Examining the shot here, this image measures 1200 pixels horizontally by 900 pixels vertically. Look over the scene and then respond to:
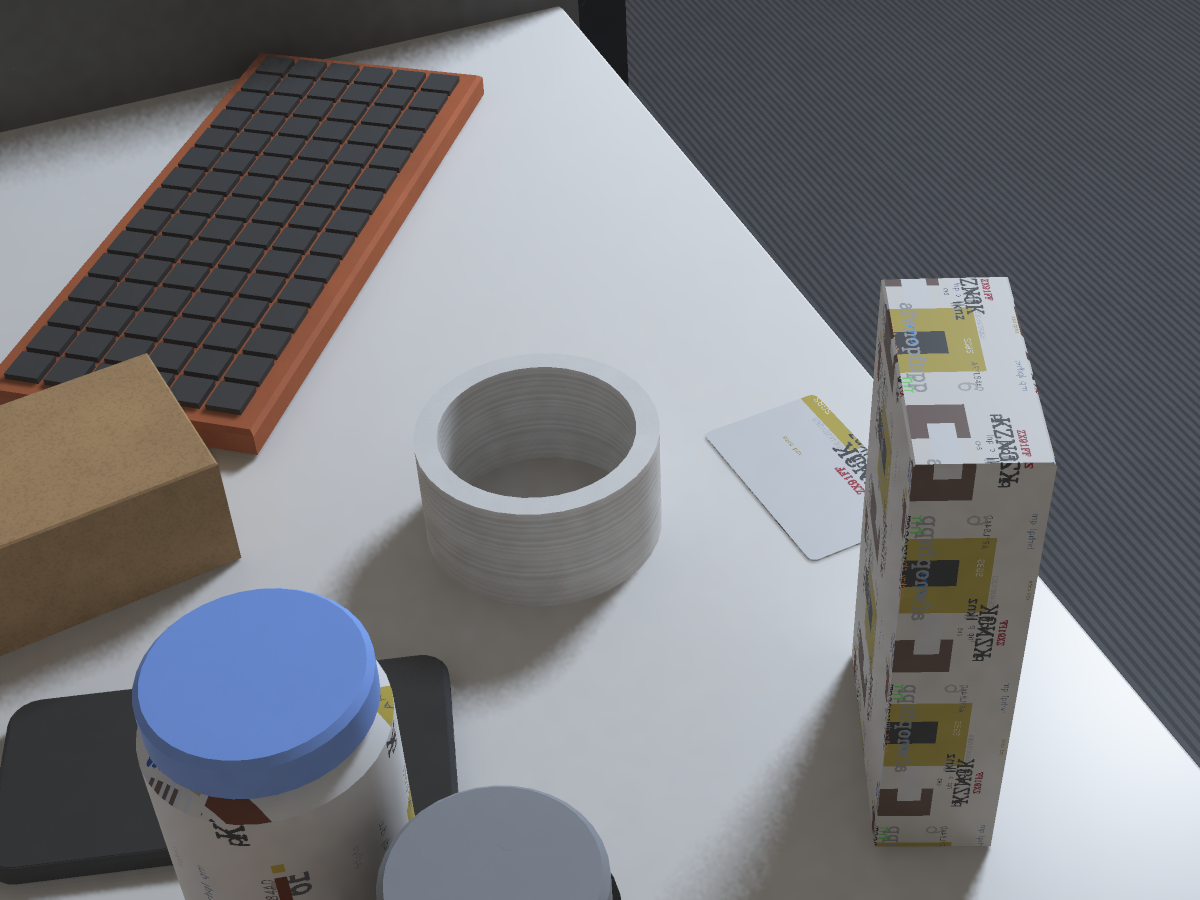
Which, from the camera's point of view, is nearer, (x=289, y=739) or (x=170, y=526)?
(x=289, y=739)

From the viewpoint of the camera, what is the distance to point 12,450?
0.667 meters

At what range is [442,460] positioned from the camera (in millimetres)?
657

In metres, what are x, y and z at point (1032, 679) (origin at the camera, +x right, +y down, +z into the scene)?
(0.154, 0.082, 0.627)

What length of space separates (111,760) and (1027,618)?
31.4 cm

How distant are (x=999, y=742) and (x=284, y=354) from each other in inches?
14.48

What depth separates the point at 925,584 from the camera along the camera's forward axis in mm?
494

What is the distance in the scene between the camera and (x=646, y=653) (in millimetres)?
644

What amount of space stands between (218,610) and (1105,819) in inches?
11.80

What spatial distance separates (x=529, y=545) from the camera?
0.643 meters

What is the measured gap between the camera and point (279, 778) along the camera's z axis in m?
0.445

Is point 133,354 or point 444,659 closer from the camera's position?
point 444,659

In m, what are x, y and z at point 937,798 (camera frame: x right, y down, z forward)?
(0.107, 0.111, 0.558)

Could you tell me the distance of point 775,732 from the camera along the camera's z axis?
614mm

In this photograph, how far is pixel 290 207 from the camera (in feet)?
2.776

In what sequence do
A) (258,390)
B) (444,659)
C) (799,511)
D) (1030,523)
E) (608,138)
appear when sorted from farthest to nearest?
1. (608,138)
2. (258,390)
3. (799,511)
4. (444,659)
5. (1030,523)

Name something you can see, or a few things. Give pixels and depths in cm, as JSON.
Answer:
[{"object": "card", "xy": [801, 472], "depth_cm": 71.3}, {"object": "jar", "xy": [271, 749], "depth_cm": 44.3}]

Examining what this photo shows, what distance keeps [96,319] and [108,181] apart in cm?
14.5
